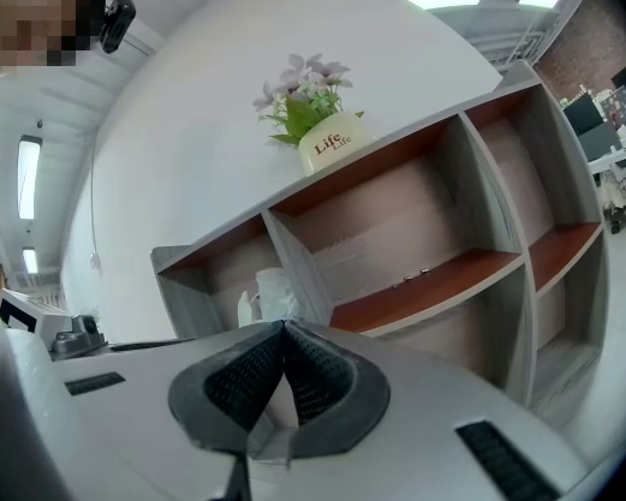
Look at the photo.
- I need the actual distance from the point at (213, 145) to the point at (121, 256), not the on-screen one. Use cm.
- 71.5 cm
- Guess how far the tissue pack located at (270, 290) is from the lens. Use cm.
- 31.5 cm
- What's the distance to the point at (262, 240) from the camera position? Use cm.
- 39.2 cm
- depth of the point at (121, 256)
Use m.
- 0.575 m
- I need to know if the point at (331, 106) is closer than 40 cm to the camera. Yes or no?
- yes
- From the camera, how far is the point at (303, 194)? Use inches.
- 10.0 in
